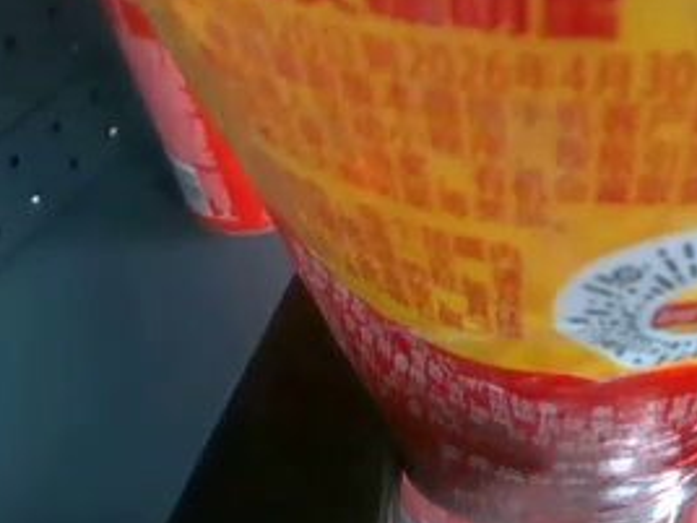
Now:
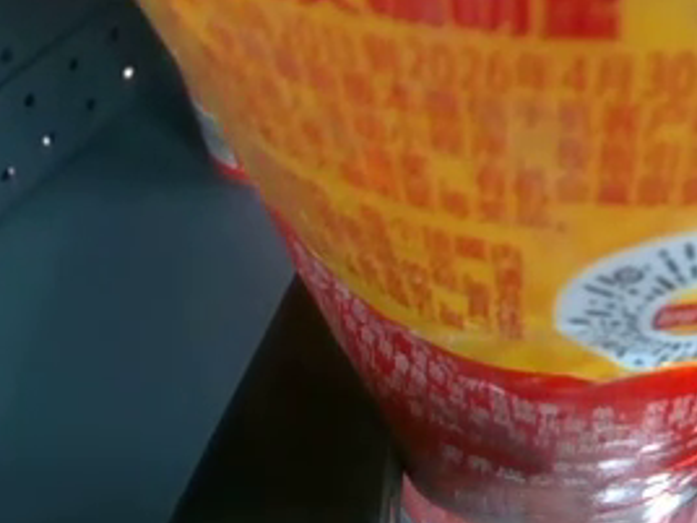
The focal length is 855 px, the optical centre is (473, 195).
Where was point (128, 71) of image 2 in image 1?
[112, 129]
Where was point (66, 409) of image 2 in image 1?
[53, 453]
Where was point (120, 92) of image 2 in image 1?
[102, 150]
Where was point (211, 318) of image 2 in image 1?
[192, 361]
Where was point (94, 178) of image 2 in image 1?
[79, 232]
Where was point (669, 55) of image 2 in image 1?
on the gripper
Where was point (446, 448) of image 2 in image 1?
on the gripper
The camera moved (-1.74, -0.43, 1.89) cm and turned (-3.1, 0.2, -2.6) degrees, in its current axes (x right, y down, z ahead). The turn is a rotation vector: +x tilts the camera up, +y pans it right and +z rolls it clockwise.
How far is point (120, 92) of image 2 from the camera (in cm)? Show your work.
Match in image 1: (102, 150)
Lens distortion: small
Corrected for the turn = (102, 150) rotated by (3.1, -0.2, 2.6) degrees = (100, 86)
Disparity in x = 100 - 120 = -20 px
Pixels from centre = 100 - 473 = -373 px
Depth = (focal length * move right - pixels from centre * move ahead) / disparity = (855 * (-1.74) - (-373) * 1.89) / (-20) = (-1487.7 - (-704.97)) / (-20) = -782.73 / (-20) = 39.1 cm
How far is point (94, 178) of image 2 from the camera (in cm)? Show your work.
Match in image 1: (79, 232)
Lens distortion: small
Corrected for the turn = (79, 232) rotated by (3.1, -0.2, 2.6) degrees = (75, 168)
Disparity in x = 75 - 94 = -19 px
Pixels from centre = 75 - 473 = -398 px
Depth = (focal length * move right - pixels from centre * move ahead) / disparity = (855 * (-1.74) - (-398) * 1.89) / (-19) = (-1487.7 - (-752.22)) / (-19) = -735.48 / (-19) = 38.7 cm
